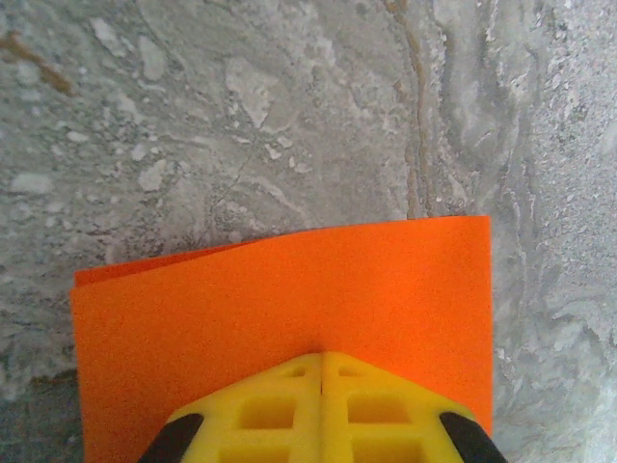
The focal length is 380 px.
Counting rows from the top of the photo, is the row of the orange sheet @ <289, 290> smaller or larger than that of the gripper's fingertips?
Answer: Smaller
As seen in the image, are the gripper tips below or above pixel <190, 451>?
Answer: Above
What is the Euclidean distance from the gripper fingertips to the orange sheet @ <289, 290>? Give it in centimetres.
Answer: About 2.8 cm
